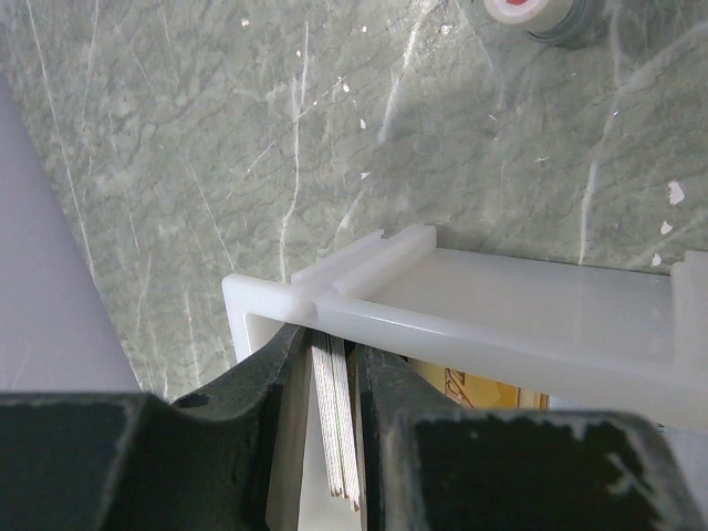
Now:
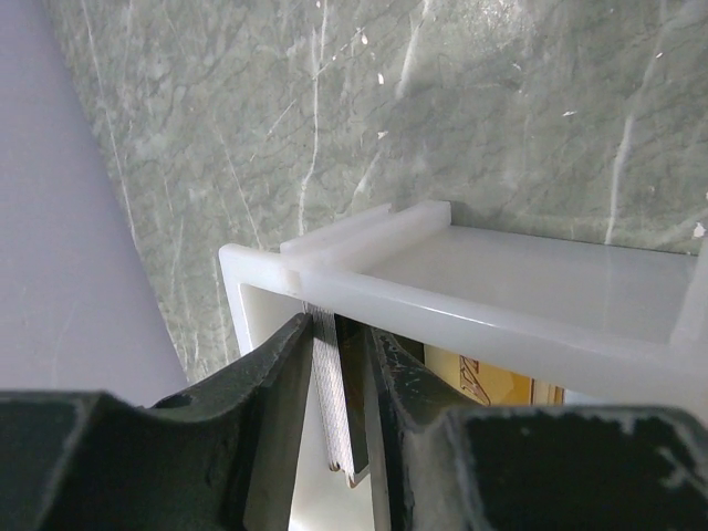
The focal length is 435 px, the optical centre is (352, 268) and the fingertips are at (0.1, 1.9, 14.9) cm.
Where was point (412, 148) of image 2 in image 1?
[394, 188]
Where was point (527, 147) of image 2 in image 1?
[504, 188]
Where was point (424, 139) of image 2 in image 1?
[406, 180]
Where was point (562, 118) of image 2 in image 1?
[535, 164]
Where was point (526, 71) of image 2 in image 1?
[500, 122]
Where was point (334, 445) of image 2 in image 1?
[336, 469]
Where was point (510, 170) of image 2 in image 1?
[489, 209]
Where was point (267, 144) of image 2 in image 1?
[244, 182]
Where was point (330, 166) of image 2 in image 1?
[312, 204]
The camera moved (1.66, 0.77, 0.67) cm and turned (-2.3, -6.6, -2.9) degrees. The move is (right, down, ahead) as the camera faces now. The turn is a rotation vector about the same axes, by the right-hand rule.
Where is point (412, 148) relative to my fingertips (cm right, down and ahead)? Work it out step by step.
Same point in image 1: (394, 188)
Lens distortion: small
With the camera's turn undone = (394, 188) rotated by (2.3, 6.6, 2.9) degrees = (451, 172)
Disparity in x = 451 - 412 = 39 px
Pixels from centre = 451 - 352 = 99 px
Depth = (focal length · move right - pixels from centre · move ahead) / disparity = (435 · 1.66 - 99 · 0.67) / 39 = (722.1 - 66.33) / 39 = 655.77 / 39 = 16.8 cm
Right of the camera = (x - centre x) · depth / focal length = (412 - 352) · 16.8 / 435 = 2.3 cm
Down from the camera = (y - centre y) · depth / focal length = (148 - 268) · 16.8 / 435 = -4.6 cm
Offset = (right, down, depth) - fingertips = (2.3, -4.6, 16.8) - (0.1, 1.9, 14.9) = (2.2, -6.5, 1.9) cm
Between the fingers? no
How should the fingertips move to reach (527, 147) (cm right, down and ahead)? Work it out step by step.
Same point in image 1: (504, 188)
Lens distortion: small
With the camera's turn undone = (504, 188) rotated by (2.3, 6.6, 2.9) degrees = (569, 175)
Disparity in x = 569 - 527 = 42 px
Pixels from centre = 569 - 352 = 217 px
Depth = (focal length · move right - pixels from centre · move ahead) / disparity = (435 · 1.66 - 217 · 0.67) / 42 = (722.1 - 145.39) / 42 = 576.71 / 42 = 13.7 cm
Right of the camera = (x - centre x) · depth / focal length = (527 - 352) · 13.7 / 435 = 5.5 cm
Down from the camera = (y - centre y) · depth / focal length = (147 - 268) · 13.7 / 435 = -3.8 cm
Offset = (right, down, depth) - fingertips = (5.5, -3.8, 13.7) - (0.1, 1.9, 14.9) = (5.4, -5.7, -1.2) cm
Between the fingers? no
